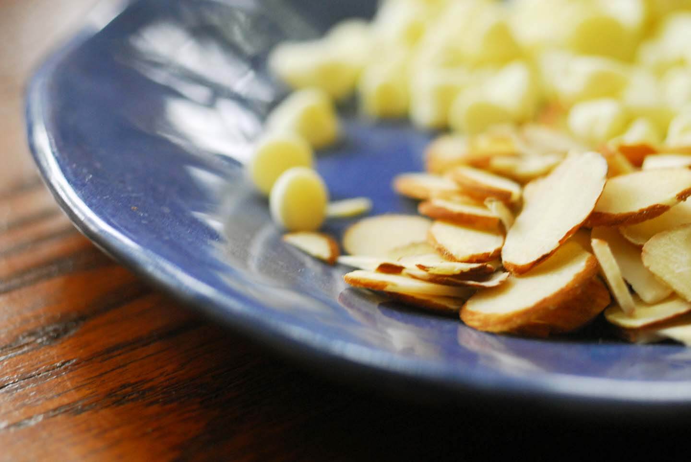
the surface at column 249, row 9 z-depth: 23.6 centimeters.
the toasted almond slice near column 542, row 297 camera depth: 13.7 centimeters.
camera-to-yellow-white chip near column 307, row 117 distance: 20.3 centimeters.
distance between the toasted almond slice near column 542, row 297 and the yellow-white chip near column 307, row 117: 7.9 centimeters.
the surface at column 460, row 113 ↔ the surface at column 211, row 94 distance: 4.8 centimeters.
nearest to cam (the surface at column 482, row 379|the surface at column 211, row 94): The surface at column 482, row 379.
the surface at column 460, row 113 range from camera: 20.2 centimeters.
